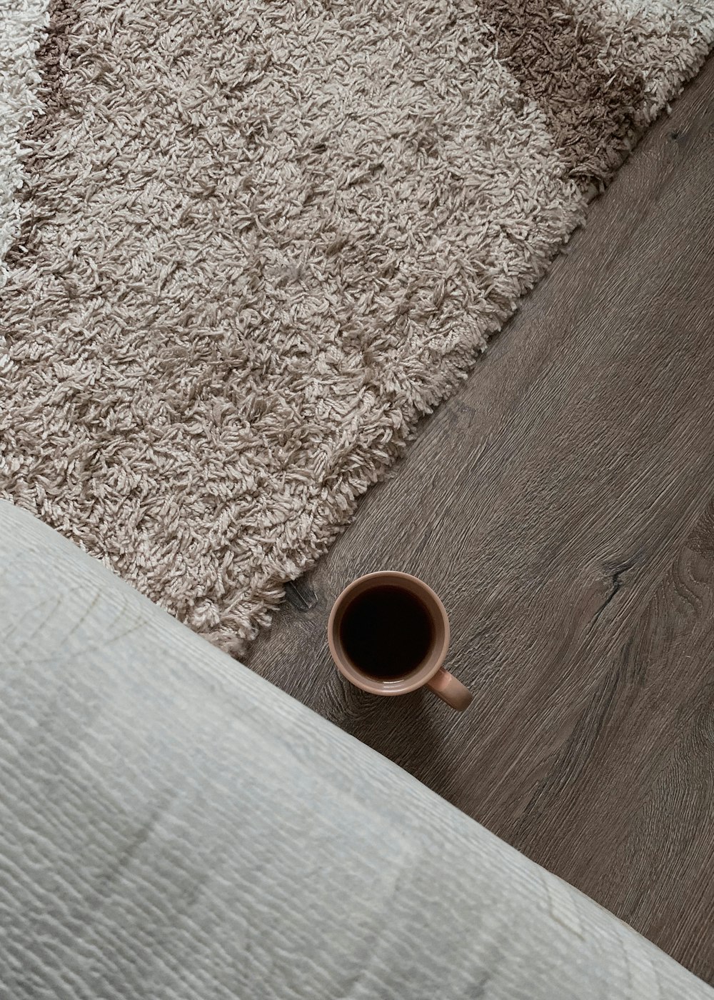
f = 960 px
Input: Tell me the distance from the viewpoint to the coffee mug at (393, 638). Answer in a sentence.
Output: I'd say 69.0 centimetres.
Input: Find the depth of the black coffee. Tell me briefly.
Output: Looks like 69.0 centimetres.
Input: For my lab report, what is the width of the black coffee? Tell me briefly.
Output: 6.7 centimetres, roughly.
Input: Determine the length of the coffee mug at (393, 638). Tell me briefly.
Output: Approximately 12.2 centimetres.
